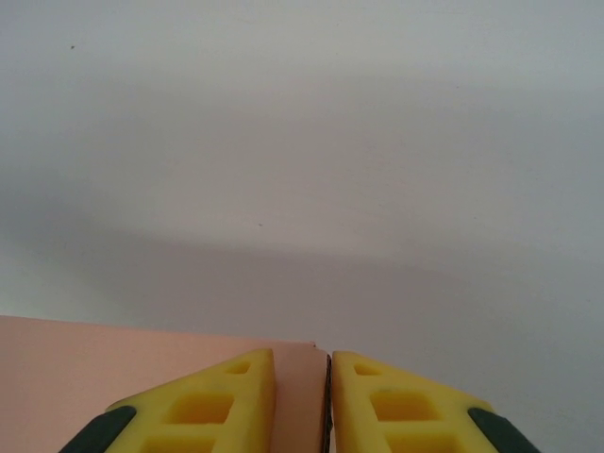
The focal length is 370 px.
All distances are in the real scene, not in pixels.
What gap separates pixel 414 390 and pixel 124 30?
0.434 meters

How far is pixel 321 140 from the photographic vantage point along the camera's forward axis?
0.806 feet

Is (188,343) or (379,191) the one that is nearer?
(188,343)

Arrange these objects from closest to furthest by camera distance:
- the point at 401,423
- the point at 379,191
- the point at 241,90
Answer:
the point at 401,423 → the point at 379,191 → the point at 241,90

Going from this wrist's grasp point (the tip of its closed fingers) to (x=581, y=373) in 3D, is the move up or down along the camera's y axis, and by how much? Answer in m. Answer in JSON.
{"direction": "down", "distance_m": 0.027}

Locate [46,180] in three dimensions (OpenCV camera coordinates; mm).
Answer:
(-222, -39, 315)

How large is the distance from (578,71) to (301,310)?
210 millimetres

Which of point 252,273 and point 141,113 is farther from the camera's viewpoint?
point 141,113

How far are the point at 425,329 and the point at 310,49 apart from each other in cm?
21.9

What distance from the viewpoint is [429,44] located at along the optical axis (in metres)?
0.250

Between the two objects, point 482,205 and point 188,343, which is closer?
point 188,343

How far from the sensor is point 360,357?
0.085 m

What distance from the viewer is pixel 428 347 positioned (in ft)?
0.582

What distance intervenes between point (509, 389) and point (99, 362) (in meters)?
0.163

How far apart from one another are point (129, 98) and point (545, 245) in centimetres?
33.4

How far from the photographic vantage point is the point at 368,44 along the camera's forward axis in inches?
10.50

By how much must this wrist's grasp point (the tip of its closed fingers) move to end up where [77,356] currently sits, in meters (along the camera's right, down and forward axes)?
(-0.071, 0.005, 0.019)

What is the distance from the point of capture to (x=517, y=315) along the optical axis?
172mm

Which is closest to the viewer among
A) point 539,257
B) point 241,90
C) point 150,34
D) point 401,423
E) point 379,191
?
point 401,423

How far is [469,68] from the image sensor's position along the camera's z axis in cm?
23.3

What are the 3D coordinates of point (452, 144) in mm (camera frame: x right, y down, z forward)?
(87, -48, 216)

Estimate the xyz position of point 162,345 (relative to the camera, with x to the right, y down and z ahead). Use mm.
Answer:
(-41, 35, 107)

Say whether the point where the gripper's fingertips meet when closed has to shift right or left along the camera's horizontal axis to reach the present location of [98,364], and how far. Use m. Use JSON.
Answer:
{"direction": "left", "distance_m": 0.062}

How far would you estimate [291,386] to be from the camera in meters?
0.090

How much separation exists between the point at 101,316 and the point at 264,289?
116mm

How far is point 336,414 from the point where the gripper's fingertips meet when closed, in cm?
1.3

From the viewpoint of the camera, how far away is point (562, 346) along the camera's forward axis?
0.530 ft
